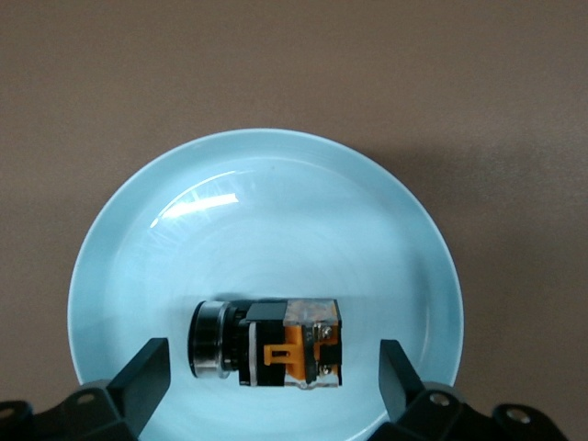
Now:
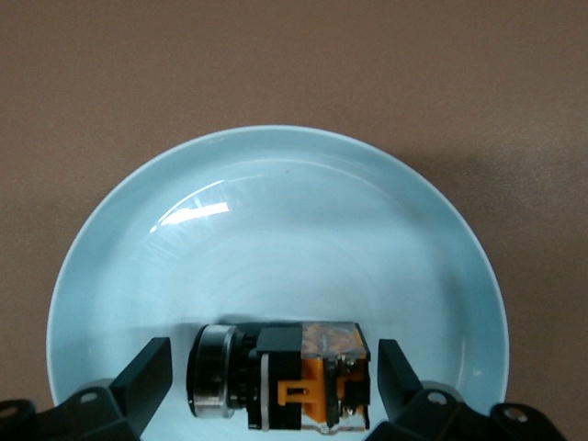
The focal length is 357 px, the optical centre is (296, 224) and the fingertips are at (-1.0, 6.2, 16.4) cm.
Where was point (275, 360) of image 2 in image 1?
[261, 328]
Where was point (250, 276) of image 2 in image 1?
[242, 259]
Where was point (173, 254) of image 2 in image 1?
[174, 242]
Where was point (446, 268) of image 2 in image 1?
[412, 251]
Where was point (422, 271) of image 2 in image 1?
[391, 253]
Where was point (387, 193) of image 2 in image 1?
[361, 186]
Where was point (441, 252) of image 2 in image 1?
[408, 238]
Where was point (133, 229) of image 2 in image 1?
[139, 220]
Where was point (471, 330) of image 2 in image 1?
[434, 304]
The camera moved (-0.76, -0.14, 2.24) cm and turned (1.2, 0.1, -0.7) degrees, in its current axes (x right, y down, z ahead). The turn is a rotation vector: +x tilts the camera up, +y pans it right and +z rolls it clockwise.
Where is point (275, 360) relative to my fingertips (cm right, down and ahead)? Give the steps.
In image 1: (261, 328)
Lens distortion: small
Corrected for the turn = (261, 328) rotated by (-1.2, -0.1, 0.7) degrees = (259, 336)
Parallax in y = 336 - 360 = -24 px
Pixels from centre = 336 - 224 = 112 px
Depth = (focal length * move down - pixels from centre * move ahead) / parallax = (357 * (-0.14) - 112 * 2.24) / (-24) = (-49.98 - 250.88) / (-24) = -300.86 / (-24) = 12.5 cm
Right of the camera = (x - centre x) * depth / focal length = (275 - 296) * 12.5 / 357 = -0.7 cm
Down from the camera = (y - centre y) * depth / focal length = (360 - 224) * 12.5 / 357 = 4.8 cm
Offset = (right, down, depth) - fingertips = (-0.7, 4.8, 12.5) - (-1.0, 6.2, 16.4) = (0.3, -1.4, -3.9) cm
Between the fingers? maybe
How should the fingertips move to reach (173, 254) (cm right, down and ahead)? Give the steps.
In image 1: (174, 242)
Lens distortion: small
Corrected for the turn = (174, 242) rotated by (-1.2, -0.1, 0.7) degrees = (173, 248)
Parallax in y = 248 - 254 = -6 px, too small to triangulate
Estimated depth: about 15.6 cm
Right of the camera = (x - centre x) * depth / focal length = (173 - 296) * 15.6 / 357 = -5.4 cm
Down from the camera = (y - centre y) * depth / focal length = (254 - 224) * 15.6 / 357 = 1.3 cm
Offset = (right, down, depth) - fingertips = (-5.4, 1.3, 15.6) - (-1.0, 6.2, 16.4) = (-4.4, -4.9, -0.8) cm
Between the fingers? no
